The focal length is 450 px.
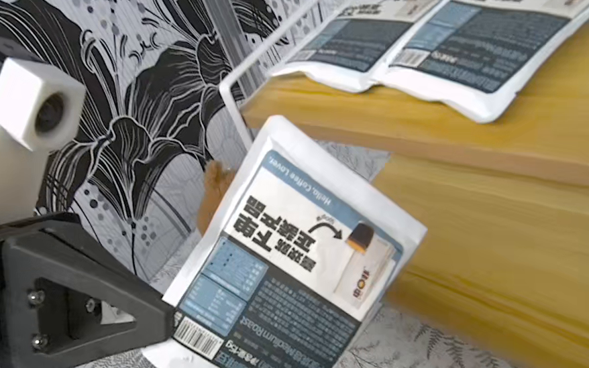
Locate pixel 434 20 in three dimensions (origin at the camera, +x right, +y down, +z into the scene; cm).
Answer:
(8.3, -8.9, 30.5)

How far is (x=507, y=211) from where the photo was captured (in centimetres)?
42.6

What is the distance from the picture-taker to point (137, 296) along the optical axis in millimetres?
194

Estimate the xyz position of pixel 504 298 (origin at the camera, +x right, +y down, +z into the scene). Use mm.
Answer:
(163, 87, 363)

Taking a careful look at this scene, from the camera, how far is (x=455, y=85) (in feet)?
0.840

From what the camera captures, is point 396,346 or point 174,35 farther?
point 174,35

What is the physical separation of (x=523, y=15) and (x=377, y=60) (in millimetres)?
83

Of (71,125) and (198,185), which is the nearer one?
(71,125)

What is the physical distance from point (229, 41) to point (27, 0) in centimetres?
39.2

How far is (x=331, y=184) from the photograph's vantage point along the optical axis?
204 mm

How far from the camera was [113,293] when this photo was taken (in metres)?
0.193

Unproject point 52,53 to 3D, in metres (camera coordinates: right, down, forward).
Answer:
(-0.382, -0.186, 0.712)

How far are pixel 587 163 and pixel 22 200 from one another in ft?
0.840

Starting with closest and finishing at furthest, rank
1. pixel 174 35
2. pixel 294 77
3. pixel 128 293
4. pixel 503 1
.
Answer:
pixel 128 293 < pixel 503 1 < pixel 294 77 < pixel 174 35

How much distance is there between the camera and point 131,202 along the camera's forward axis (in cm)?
84.2

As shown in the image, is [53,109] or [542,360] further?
[542,360]

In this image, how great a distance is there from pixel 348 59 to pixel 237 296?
18.8cm

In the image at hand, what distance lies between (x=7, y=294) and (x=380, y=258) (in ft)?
0.566

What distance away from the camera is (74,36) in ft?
2.421

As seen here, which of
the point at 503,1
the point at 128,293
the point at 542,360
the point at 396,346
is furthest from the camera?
the point at 396,346

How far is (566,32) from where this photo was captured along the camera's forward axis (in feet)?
0.811

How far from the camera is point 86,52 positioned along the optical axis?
0.754 metres

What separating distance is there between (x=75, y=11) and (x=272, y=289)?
2.292 ft
